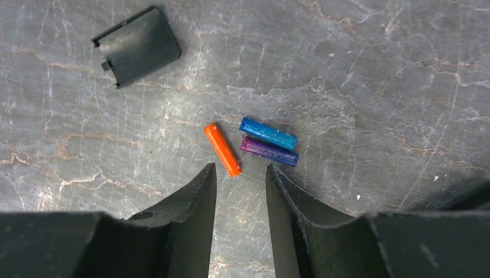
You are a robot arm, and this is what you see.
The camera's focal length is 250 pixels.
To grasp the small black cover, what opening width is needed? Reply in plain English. That'd be about 3.9 centimeters.
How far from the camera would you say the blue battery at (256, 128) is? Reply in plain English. Maybe 18.0 centimeters.
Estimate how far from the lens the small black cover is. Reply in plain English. It's about 18.2 centimeters away.
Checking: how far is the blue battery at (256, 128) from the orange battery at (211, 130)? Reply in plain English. Around 3.3 centimeters, point to point.
